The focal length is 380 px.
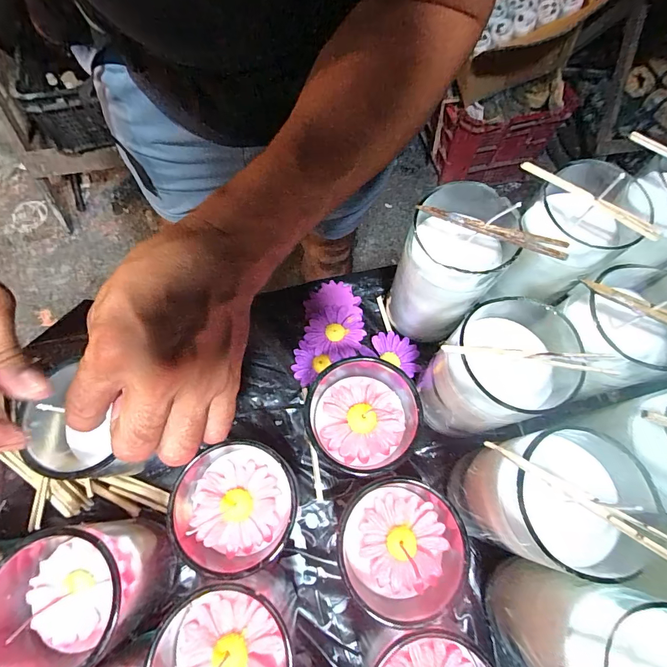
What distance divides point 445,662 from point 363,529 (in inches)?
3.02

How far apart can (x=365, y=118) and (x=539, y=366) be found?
0.623 feet

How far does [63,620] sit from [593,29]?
1613mm

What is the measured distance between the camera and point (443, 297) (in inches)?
10.30

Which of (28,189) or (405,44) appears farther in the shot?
(28,189)

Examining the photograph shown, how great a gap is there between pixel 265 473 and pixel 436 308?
0.527ft

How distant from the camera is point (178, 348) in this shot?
0.625 ft

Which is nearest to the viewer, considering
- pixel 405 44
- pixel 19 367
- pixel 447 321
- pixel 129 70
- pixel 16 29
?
pixel 19 367

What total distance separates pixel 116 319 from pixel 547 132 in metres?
1.260

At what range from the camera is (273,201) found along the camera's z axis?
22.9cm

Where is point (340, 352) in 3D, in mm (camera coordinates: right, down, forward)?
(6, 16, 318)

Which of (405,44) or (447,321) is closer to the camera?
(405,44)

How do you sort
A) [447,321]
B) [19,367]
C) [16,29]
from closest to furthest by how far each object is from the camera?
[19,367], [447,321], [16,29]

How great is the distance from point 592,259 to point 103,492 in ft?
1.264

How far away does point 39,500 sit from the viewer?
281 millimetres

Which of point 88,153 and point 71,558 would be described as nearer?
point 71,558

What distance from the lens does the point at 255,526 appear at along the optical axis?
0.229 m

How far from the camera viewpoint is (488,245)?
10.09 inches

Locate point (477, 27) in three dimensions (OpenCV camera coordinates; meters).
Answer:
(0.094, -0.199, 0.247)

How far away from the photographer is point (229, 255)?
21.8cm

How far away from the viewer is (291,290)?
36.0 cm

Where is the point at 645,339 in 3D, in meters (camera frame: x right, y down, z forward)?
(0.206, 0.004, 0.250)

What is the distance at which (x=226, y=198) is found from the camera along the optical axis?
8.77 inches
